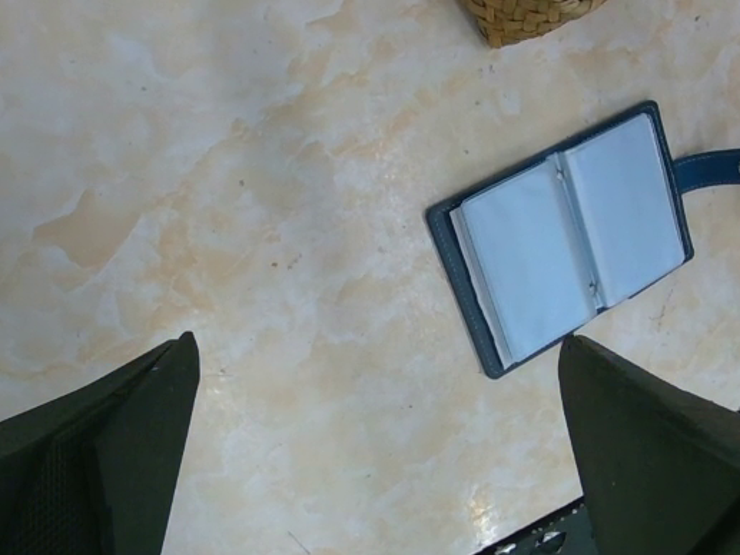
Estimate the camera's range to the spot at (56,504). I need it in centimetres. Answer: Around 8.5 centimetres
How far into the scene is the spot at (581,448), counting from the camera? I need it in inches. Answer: Around 5.2 inches
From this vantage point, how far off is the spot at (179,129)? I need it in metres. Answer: Around 0.272 metres
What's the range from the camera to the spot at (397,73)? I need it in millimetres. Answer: Around 303 millimetres
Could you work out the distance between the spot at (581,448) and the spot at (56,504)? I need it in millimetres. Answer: Around 100 millimetres
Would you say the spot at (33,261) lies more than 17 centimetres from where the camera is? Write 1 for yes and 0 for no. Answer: 1
